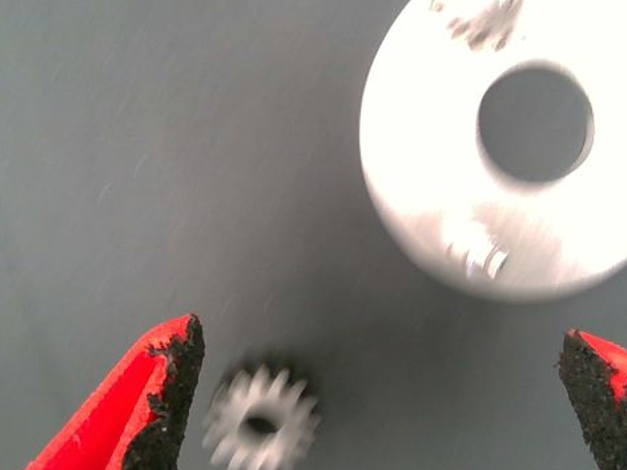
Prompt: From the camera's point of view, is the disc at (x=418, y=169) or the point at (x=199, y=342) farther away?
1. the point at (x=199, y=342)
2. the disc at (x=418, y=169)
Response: 2

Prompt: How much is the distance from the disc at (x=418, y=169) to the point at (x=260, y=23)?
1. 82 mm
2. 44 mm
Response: 1

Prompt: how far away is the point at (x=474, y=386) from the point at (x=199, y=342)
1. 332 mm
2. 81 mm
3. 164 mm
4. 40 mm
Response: 3

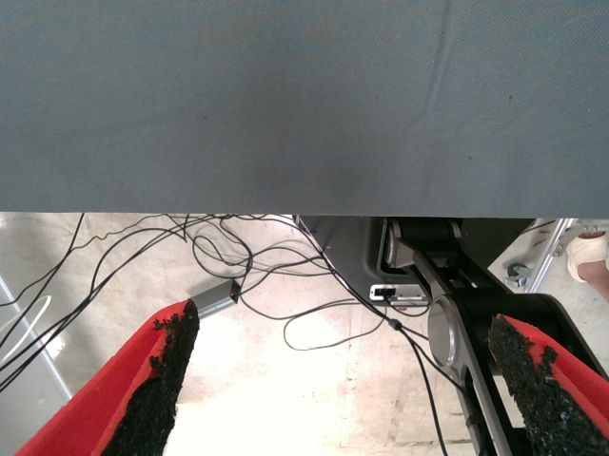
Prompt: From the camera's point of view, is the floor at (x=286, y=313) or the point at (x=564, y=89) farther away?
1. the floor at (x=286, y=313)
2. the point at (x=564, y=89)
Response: 1

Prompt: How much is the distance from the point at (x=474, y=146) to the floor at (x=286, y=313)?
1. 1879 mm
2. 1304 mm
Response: 2

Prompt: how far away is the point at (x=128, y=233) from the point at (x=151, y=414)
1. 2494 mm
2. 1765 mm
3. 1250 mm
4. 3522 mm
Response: 3

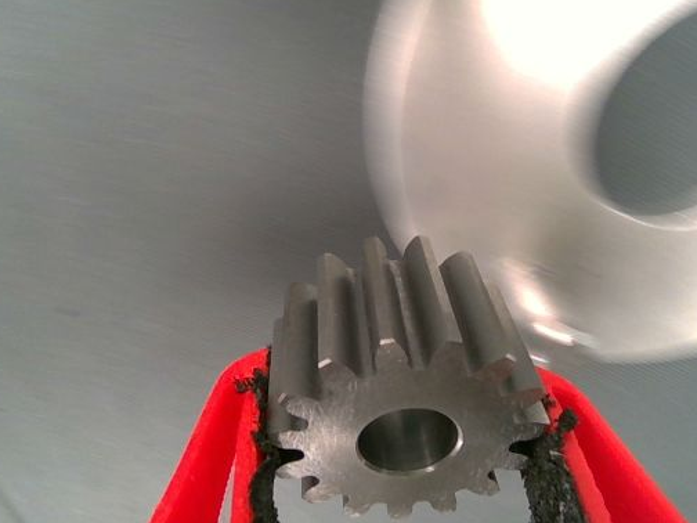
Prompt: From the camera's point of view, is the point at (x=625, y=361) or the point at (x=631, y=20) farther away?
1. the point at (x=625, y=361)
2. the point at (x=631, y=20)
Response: 1

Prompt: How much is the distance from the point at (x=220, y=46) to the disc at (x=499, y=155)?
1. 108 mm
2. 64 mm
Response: 2

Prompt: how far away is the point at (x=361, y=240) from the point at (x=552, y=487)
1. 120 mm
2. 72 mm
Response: 2

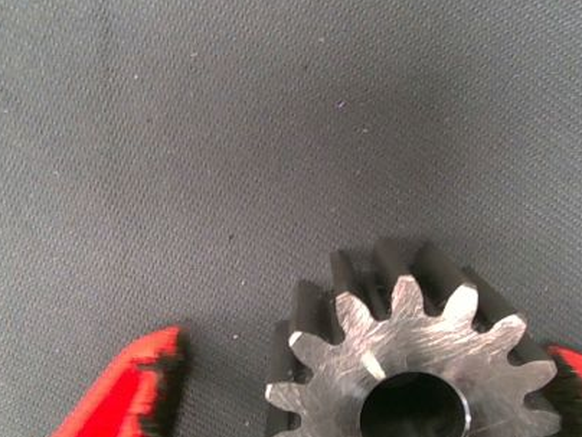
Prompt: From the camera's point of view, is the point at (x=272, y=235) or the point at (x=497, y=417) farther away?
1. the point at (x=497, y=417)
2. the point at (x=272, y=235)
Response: 2

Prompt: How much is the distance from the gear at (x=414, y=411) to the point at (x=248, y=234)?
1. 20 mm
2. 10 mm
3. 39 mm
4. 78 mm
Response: 3

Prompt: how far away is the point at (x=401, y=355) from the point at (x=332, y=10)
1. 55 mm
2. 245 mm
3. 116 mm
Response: 1

